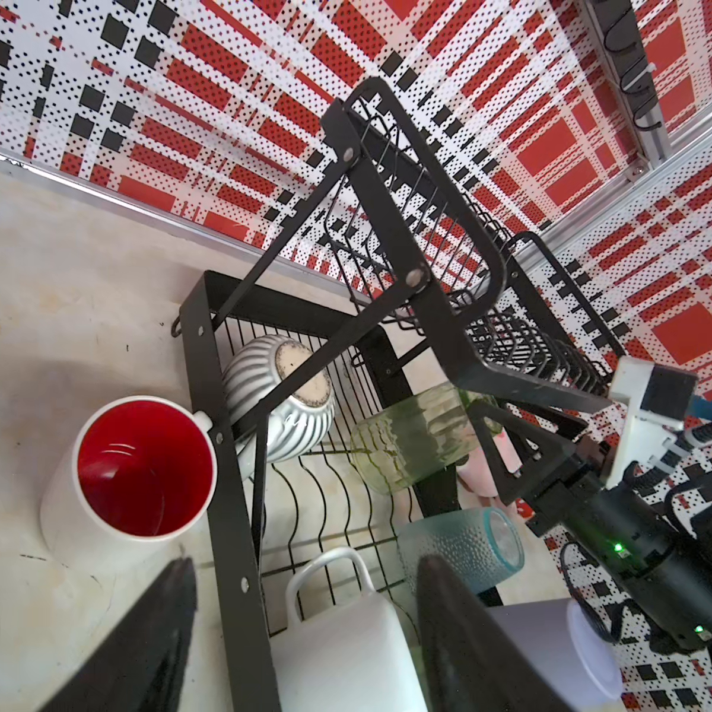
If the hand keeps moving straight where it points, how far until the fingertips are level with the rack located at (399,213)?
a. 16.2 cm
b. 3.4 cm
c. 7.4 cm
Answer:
a.
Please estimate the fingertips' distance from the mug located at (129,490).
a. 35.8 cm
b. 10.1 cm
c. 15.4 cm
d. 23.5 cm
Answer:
d.
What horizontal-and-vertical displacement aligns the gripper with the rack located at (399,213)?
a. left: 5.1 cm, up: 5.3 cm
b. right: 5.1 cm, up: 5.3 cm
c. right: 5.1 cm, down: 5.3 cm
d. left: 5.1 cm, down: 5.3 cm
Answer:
b.
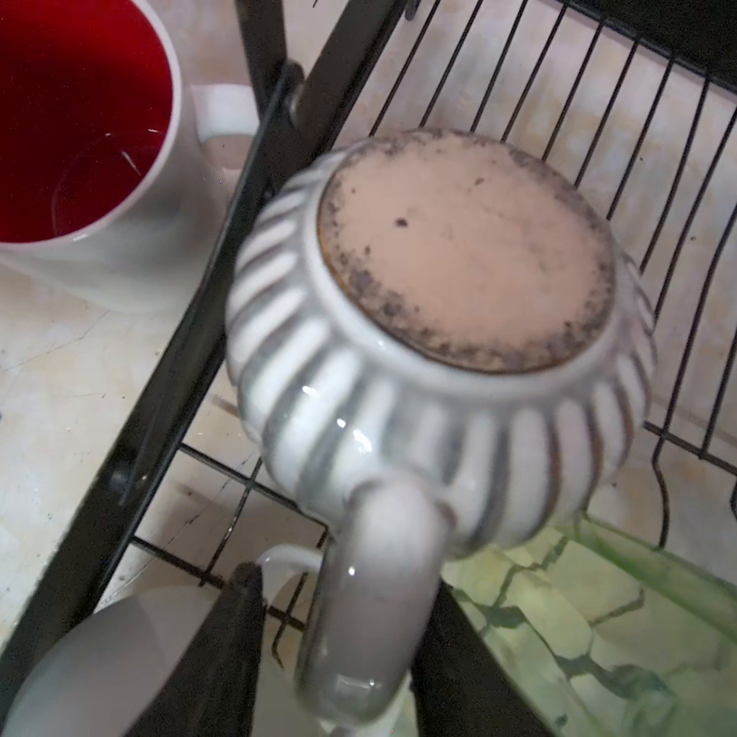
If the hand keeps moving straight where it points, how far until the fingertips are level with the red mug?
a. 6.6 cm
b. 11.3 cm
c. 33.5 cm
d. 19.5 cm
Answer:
b.
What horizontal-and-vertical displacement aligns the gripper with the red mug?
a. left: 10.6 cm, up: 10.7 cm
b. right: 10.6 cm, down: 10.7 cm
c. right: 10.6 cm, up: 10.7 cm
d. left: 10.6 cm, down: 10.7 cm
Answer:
a.
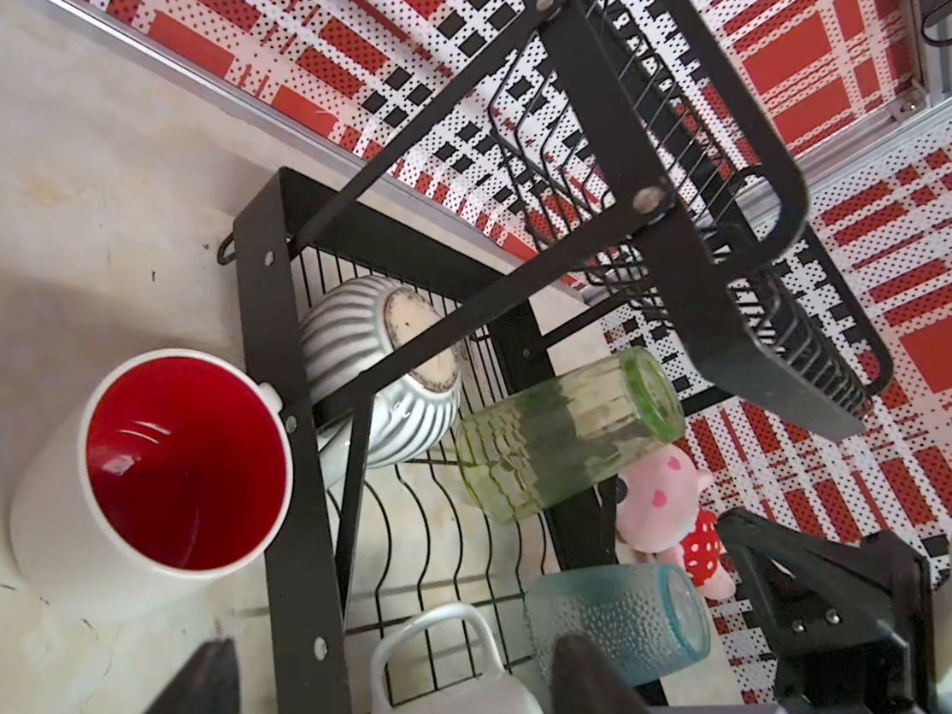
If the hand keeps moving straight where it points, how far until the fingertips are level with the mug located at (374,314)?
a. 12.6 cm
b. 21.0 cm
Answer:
b.
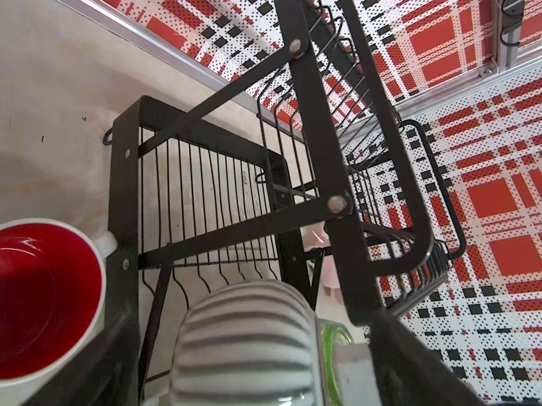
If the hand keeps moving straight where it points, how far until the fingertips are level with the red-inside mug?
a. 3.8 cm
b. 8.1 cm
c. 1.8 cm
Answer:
b.
